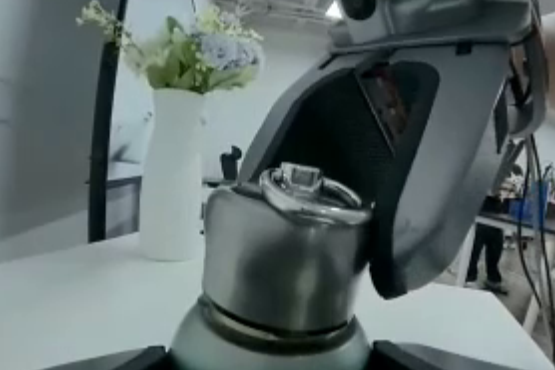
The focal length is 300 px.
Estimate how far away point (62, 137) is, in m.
0.938
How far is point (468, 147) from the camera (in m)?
0.076
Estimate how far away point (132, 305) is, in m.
0.281
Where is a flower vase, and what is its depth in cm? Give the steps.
Pixel: (172, 173)
Edges: (143, 173), (201, 177)
Size in the image = sqrt((201 - 143)^2 + (177 - 173)^2) = 58 px
Physical size: about 8.3 cm
Distance from the camera = focal length * physical size / size in the image = 300 * 8.3 / 58 = 42.9 cm
